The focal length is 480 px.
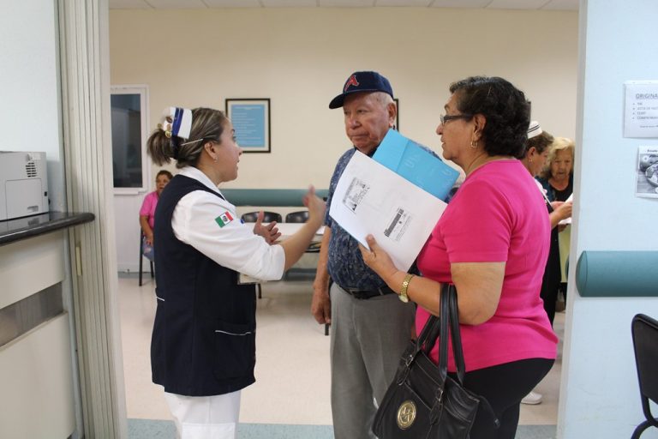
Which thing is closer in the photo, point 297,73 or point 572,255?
point 572,255

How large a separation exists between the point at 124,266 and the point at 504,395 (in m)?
5.59

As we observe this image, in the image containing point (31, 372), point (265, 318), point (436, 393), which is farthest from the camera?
point (265, 318)

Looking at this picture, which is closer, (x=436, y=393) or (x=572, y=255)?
(x=436, y=393)

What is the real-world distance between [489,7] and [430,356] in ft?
17.4

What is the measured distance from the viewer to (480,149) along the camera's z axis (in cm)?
124

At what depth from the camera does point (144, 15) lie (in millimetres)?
5605

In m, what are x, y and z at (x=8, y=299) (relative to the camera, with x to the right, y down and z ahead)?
(-1.12, 0.28, 1.68)

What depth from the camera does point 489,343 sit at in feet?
3.81

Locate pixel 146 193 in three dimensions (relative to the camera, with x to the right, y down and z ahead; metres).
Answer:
(-2.23, -0.32, 5.86)

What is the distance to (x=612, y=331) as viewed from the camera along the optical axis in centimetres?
187

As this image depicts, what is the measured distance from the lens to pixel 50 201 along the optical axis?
1.98m

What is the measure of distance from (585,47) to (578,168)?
44 centimetres

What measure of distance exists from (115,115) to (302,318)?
138 inches

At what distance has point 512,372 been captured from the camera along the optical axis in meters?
1.17

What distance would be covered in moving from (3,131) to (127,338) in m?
2.25

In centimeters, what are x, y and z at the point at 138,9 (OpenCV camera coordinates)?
(-222, -245, 559)

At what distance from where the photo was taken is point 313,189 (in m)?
1.54

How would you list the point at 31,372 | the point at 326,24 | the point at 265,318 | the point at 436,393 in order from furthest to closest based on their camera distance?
the point at 326,24, the point at 265,318, the point at 31,372, the point at 436,393

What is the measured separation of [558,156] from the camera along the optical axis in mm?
3328

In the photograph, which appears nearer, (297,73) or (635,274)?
(635,274)

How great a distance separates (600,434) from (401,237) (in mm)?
1362

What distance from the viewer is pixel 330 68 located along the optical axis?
18.5 ft
